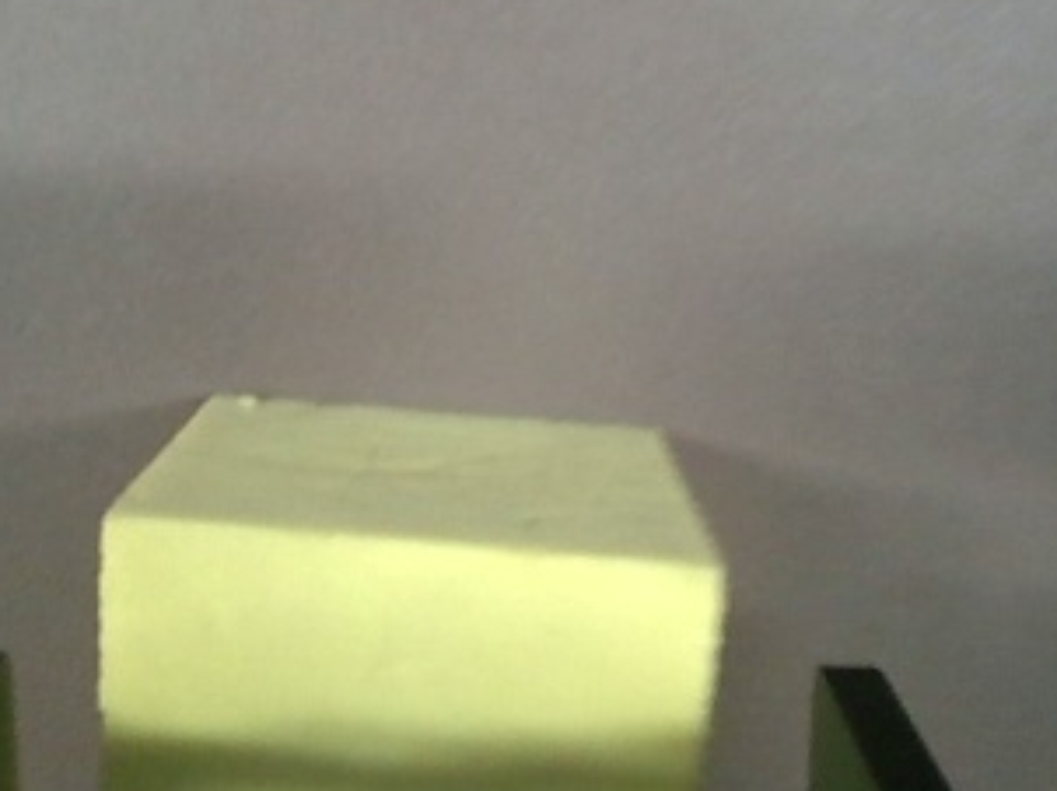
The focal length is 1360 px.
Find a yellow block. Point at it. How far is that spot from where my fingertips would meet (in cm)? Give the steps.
Where the fingertips would meet: at (415, 734), depth ≈ 16.4 cm
Yellow block: at (404, 715), depth ≈ 13.2 cm
Ahead = object depth - fingertip depth = 13.2 - 16.4 = -3.2 cm
Right of the fingertips ≈ 0.1 cm
Down from the fingertips ≈ -1.4 cm
Total distance = sqrt(ahead^2 + right^2 + down^2) = sqrt((-3.2)^2 + 0.1^2 + (-1.4)^2) = 3.5 cm
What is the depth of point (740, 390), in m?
0.191
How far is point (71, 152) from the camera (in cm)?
18.9
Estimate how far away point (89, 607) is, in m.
0.193
